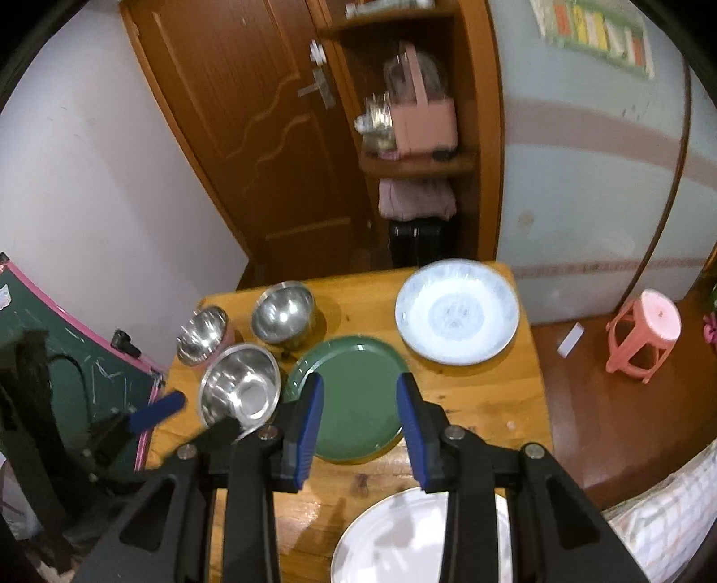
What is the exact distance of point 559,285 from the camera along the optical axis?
2.686 ft

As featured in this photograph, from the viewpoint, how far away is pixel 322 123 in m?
1.005

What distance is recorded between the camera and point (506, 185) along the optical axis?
558 mm

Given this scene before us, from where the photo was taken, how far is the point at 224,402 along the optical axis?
0.375m

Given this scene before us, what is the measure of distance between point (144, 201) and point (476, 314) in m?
1.293

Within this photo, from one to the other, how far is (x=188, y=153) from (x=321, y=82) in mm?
779

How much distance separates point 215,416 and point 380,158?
2.434ft

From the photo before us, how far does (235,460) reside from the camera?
64mm

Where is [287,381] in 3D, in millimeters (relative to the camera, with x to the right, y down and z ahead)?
(-102, 104, 370)

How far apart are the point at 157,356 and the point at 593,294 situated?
6.075 ft

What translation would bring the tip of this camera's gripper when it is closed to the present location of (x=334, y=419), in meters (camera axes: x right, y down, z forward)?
(-0.034, 0.109, 0.210)

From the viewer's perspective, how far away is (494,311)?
1.211 ft

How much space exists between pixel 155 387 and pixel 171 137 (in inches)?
46.95

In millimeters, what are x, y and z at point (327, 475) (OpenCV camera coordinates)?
(-41, 209, 296)

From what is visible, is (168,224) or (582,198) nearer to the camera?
(582,198)

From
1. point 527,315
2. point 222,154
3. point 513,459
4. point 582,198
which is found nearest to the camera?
point 513,459

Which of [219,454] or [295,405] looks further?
[295,405]

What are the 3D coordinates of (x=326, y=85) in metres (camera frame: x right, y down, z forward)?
(-0.139, -0.917, 0.853)

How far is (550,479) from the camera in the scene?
5.3 cm

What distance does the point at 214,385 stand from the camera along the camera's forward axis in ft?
1.238

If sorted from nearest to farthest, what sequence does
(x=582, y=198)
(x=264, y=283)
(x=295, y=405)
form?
(x=295, y=405) → (x=582, y=198) → (x=264, y=283)

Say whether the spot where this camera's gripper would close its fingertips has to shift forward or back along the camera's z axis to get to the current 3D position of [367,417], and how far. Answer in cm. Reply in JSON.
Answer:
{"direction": "forward", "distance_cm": 20.0}

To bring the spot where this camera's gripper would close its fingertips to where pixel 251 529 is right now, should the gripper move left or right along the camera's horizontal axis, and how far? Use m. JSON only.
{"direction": "left", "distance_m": 0.025}

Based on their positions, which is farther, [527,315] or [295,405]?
[527,315]

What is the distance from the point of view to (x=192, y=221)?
46.13 inches

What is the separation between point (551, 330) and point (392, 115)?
1041mm

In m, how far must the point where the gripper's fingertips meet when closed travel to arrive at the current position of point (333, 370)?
0.256
